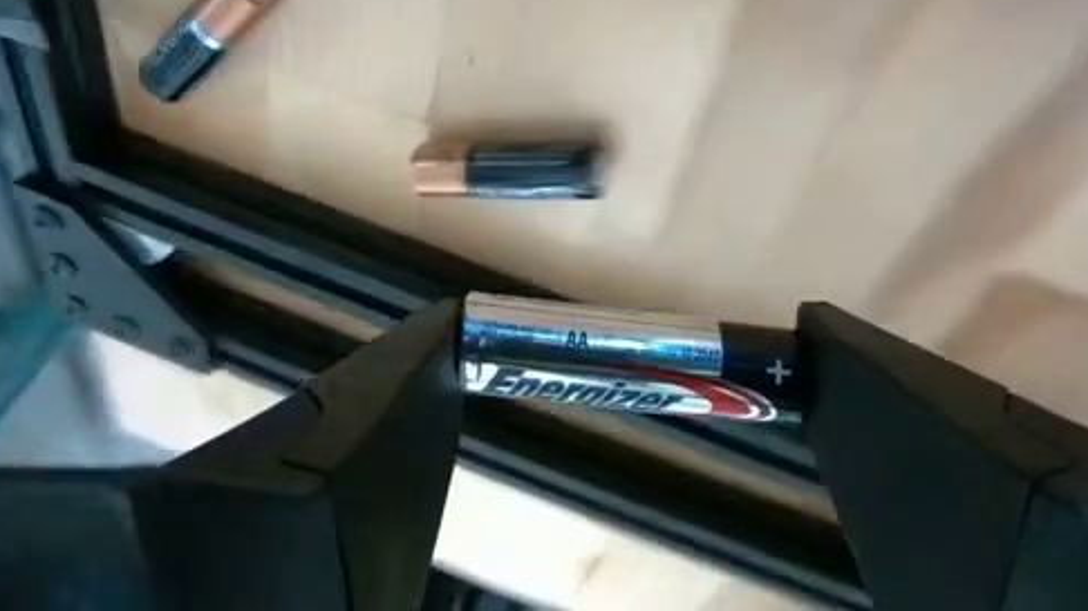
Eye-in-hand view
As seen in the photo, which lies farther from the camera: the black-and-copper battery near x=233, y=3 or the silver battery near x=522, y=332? Farther: the black-and-copper battery
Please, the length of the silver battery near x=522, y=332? Around 3.5 centimetres long.
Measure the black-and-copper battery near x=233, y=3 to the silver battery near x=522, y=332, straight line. roughly 11.8 centimetres
